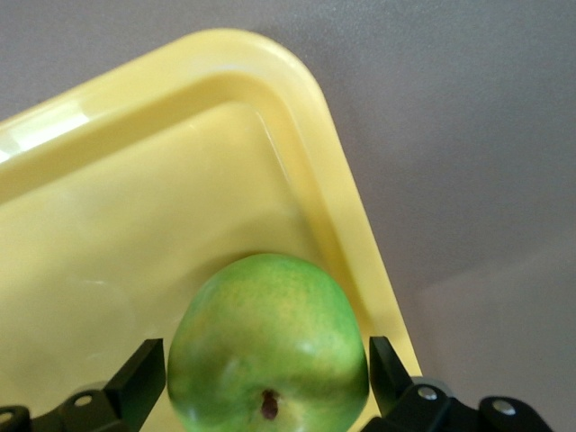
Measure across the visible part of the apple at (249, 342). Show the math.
Actual size ≈ 7.3 cm
Edges: (172, 342), (362, 342)
Size in pixels = 362 − 172 = 190 px
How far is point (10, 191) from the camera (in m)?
0.139
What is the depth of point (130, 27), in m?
0.137
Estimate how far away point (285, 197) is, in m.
0.159
